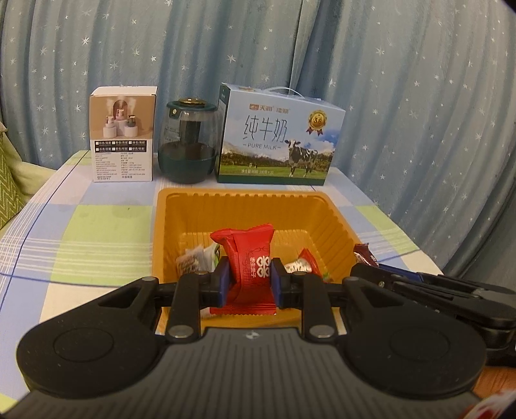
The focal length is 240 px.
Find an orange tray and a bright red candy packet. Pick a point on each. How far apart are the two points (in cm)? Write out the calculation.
Orange tray: at (303, 219), depth ≈ 41.1 cm
Bright red candy packet: at (248, 248), depth ≈ 15.2 cm
Difference across the image ≈ 9.2 cm
Depth difference = 41.1 - 15.2 = 25.9 cm
Straight-line distance = √(difference across the image² + depth difference²) = √(9.2² + 25.9²) = 27.5 cm
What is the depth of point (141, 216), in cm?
37.9
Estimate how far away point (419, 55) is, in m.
0.55
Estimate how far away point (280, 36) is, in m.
0.53
